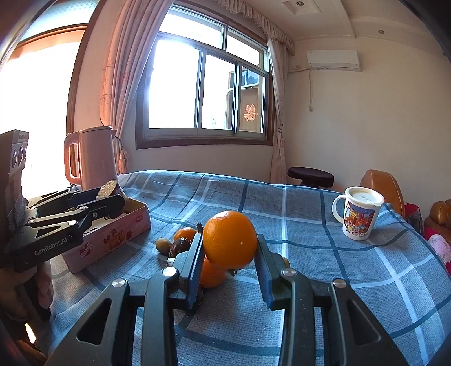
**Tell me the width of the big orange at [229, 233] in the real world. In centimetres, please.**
Approximately 3.2 centimetres.

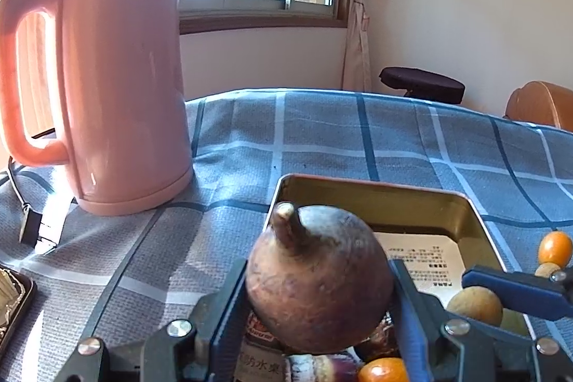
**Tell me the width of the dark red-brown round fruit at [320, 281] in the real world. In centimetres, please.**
Approximately 4.5 centimetres.

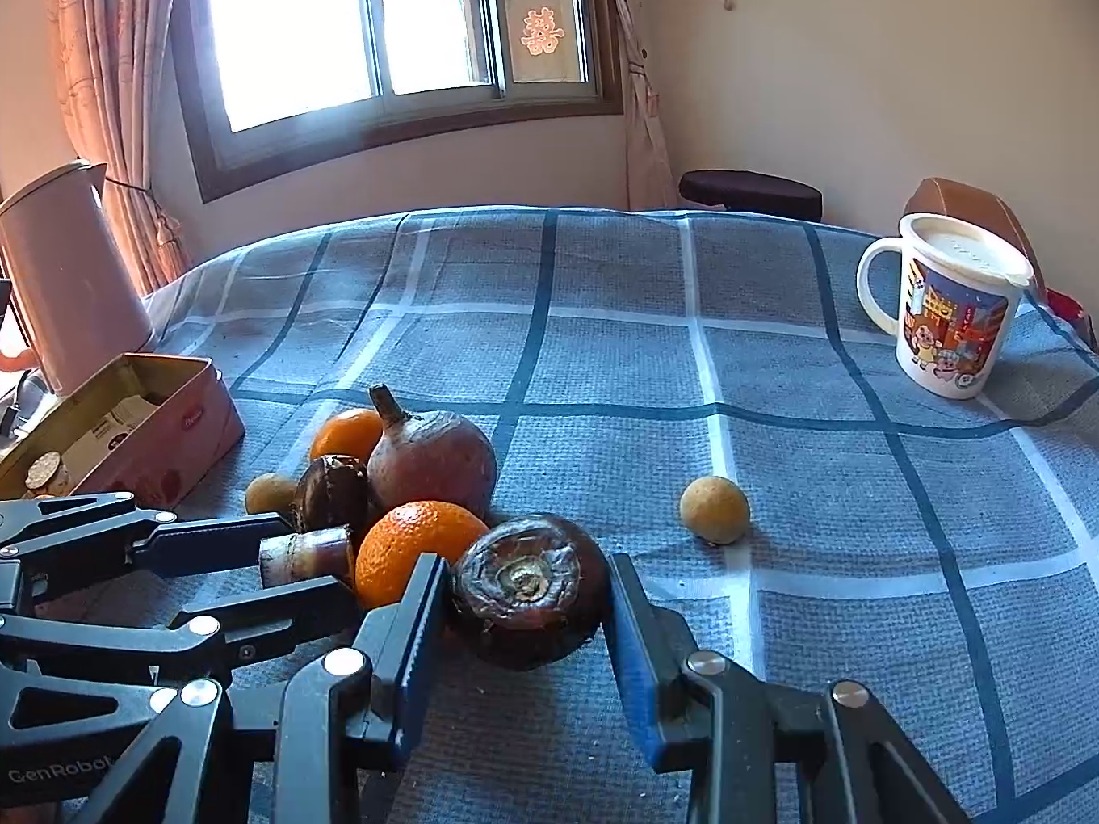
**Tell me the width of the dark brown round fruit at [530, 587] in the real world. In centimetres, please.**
Approximately 3.7 centimetres.

